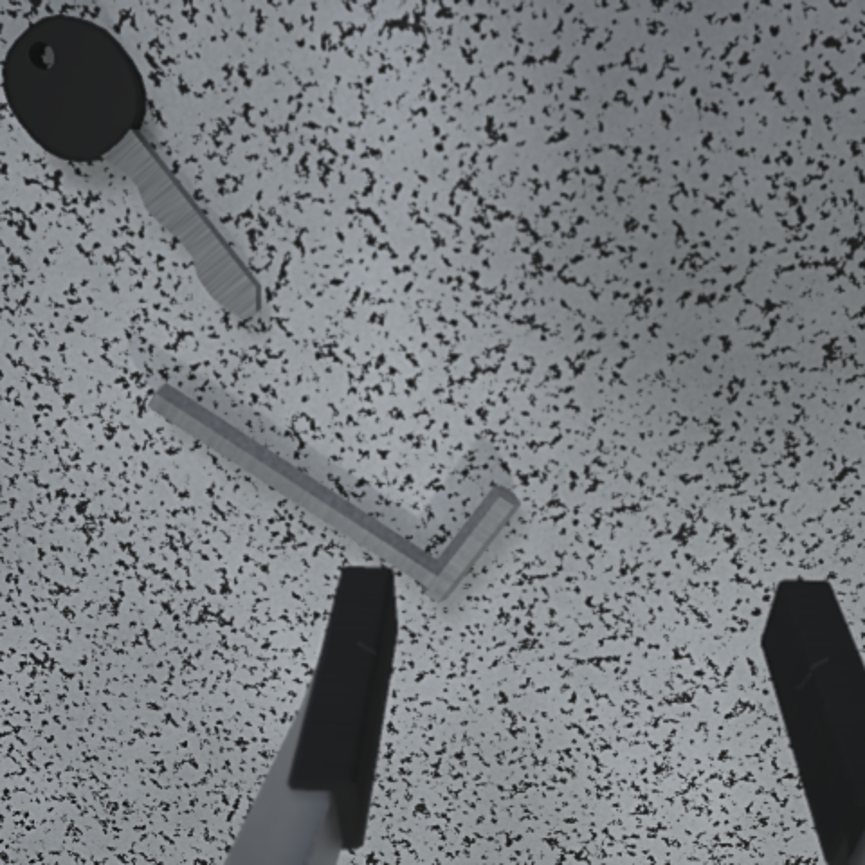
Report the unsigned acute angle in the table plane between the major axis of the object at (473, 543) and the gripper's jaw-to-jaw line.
Roughly 34°.

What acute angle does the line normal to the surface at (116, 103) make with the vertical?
Roughly 0°.

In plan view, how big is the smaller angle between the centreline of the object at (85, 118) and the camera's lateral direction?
Roughly 53°.

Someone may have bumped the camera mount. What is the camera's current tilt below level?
Roughly 70°.

